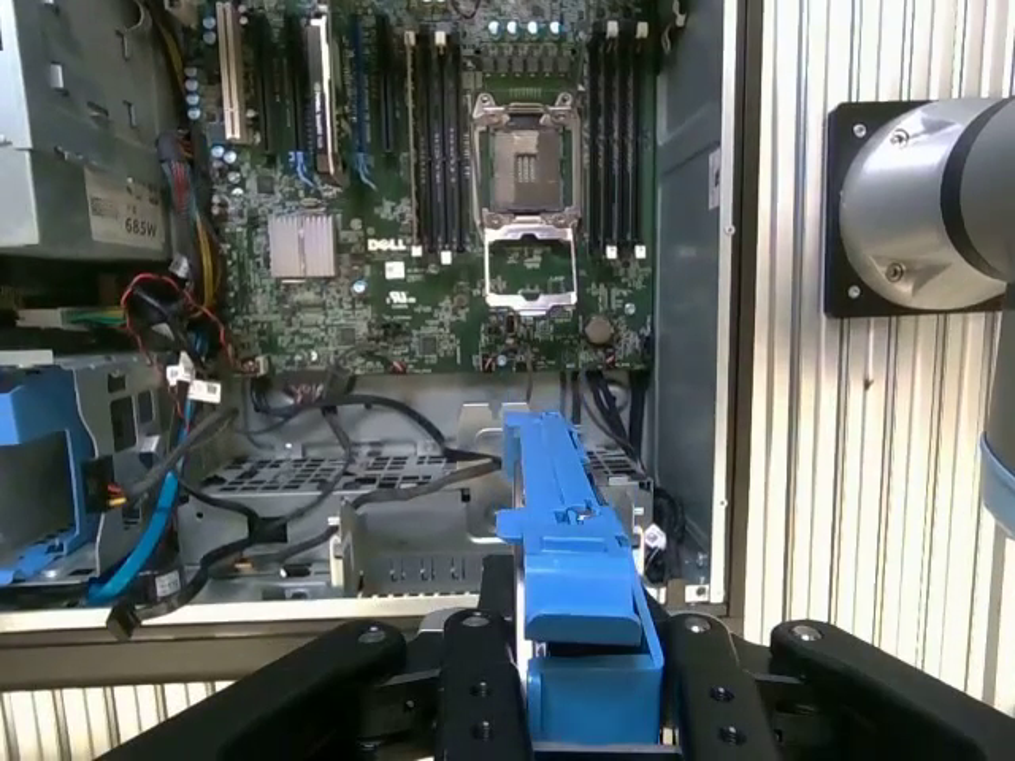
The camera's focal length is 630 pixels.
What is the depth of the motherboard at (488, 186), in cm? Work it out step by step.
Physical size ≈ 31.1 cm
Edge pixels: (211, 186), (652, 186)
Apparent size = 652 − 211 = 441 px
Depth = focal length × physical size ÷ apparent size = 630 × 31.1 ÷ 441 = 44.4 cm
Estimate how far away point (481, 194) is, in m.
0.45
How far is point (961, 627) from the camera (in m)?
0.53
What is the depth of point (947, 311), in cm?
49.8
